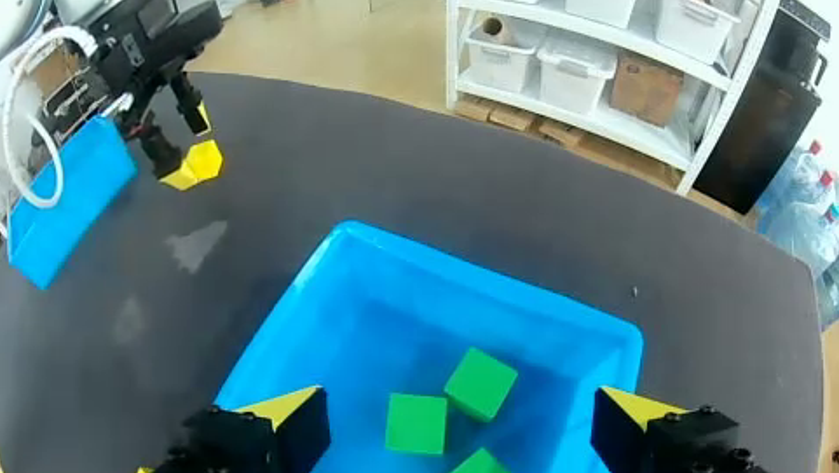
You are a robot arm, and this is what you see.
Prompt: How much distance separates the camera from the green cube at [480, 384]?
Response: 18.3 cm

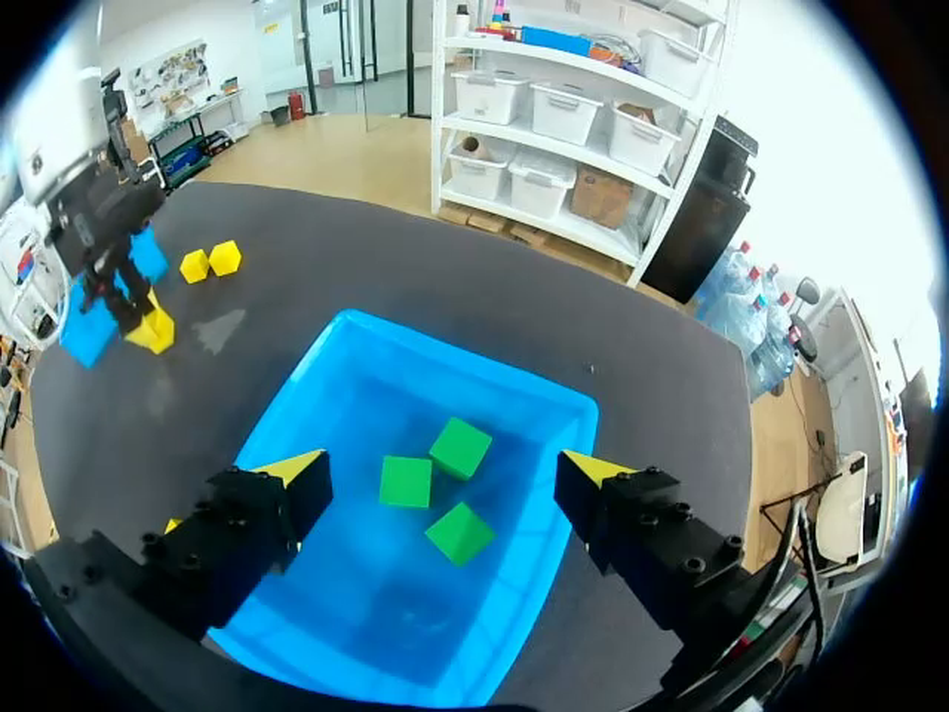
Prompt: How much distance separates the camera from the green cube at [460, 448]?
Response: 18.3 cm

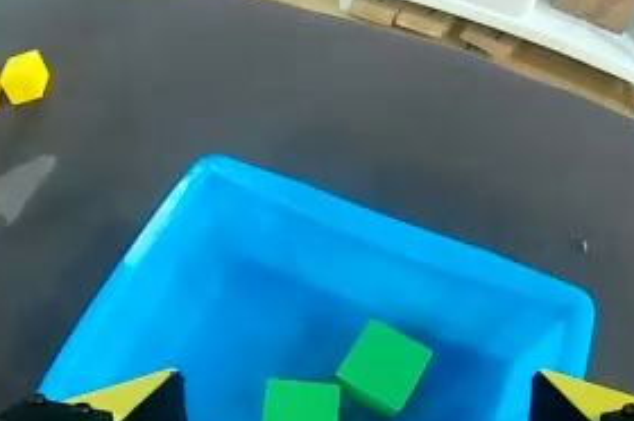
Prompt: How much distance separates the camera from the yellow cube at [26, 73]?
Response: 29.7 cm

